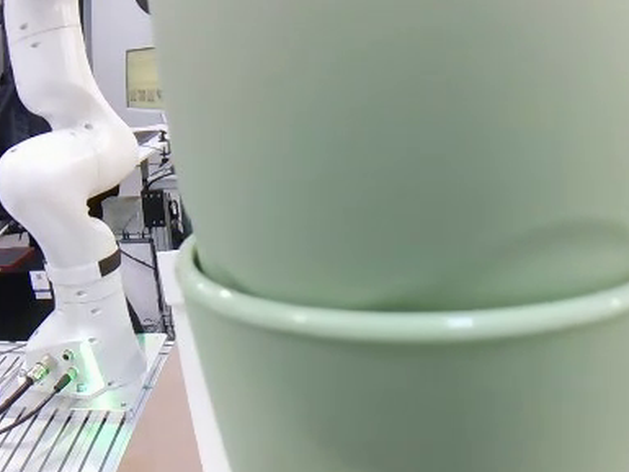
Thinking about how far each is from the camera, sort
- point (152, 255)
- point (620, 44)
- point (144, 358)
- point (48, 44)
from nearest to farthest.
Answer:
1. point (620, 44)
2. point (48, 44)
3. point (144, 358)
4. point (152, 255)

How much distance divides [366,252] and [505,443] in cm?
2.6

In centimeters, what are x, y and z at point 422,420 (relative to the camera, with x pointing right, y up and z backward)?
(1.1, -1.9, -5.7)

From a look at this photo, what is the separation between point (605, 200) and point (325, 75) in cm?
3.0

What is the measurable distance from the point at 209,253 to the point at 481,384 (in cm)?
3.4

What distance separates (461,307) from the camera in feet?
0.181

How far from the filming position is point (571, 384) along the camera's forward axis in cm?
5.6

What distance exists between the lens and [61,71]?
744 mm

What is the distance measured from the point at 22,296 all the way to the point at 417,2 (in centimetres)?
247.0

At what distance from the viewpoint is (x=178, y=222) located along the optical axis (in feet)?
8.452

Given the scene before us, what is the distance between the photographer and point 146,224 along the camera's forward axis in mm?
2460

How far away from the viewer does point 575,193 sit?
5.3 centimetres

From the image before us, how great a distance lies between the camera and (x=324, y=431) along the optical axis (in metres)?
0.062

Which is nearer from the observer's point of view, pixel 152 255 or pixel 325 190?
pixel 325 190

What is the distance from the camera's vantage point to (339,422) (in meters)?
0.060

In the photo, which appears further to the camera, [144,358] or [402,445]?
[144,358]

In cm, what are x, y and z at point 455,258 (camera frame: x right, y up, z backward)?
(1.3, -0.2, -5.4)

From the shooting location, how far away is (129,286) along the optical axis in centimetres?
263.1

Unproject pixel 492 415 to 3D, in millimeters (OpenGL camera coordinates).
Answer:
(18, -19, -56)

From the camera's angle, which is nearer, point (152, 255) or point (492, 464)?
point (492, 464)

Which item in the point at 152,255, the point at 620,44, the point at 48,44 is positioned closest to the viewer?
the point at 620,44

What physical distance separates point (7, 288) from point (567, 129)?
2483 millimetres

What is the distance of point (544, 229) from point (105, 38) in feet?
18.414
